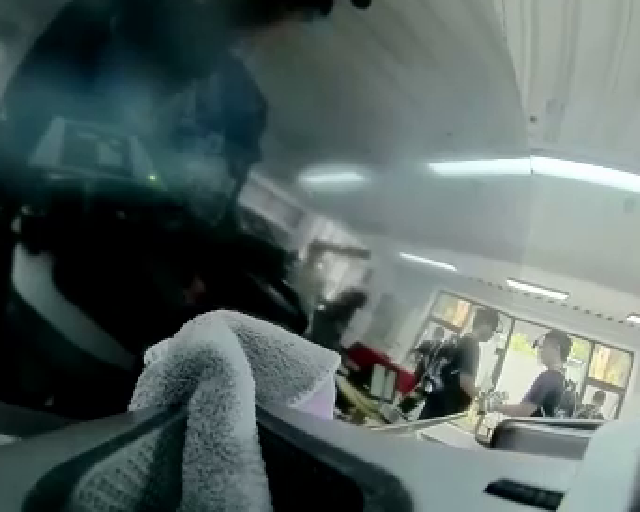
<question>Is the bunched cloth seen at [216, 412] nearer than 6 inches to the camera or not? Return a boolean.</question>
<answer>true</answer>
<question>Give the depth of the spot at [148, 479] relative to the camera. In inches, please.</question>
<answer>2.6 inches</answer>
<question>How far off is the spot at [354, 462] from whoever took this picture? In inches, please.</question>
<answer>2.7 inches</answer>
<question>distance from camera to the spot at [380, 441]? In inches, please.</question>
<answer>3.2 inches</answer>
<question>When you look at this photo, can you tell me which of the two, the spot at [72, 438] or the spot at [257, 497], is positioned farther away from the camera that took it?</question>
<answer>the spot at [257, 497]</answer>
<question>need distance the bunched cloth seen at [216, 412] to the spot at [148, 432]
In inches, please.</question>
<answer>1.0 inches</answer>
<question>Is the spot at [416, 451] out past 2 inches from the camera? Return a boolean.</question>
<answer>true</answer>
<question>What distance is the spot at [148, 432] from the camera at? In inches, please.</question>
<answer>2.7 inches</answer>
